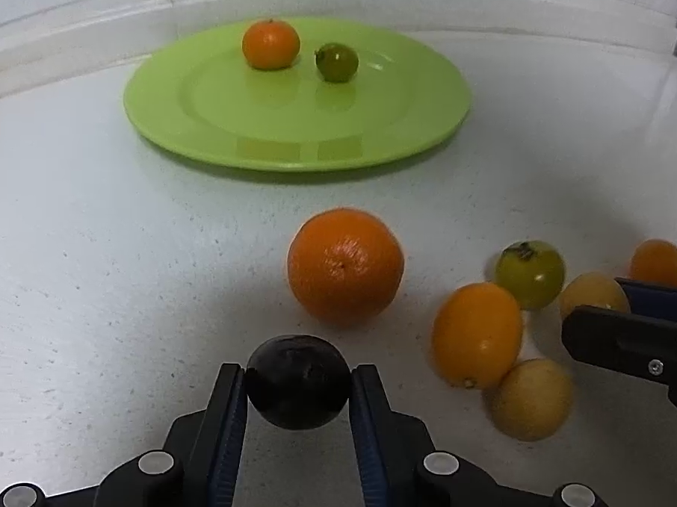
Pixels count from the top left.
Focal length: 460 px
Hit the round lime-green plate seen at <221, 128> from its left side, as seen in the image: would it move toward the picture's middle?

Yes

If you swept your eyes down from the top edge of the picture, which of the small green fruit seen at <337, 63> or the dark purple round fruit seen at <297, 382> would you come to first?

The small green fruit

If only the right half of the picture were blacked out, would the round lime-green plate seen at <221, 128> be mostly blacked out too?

No

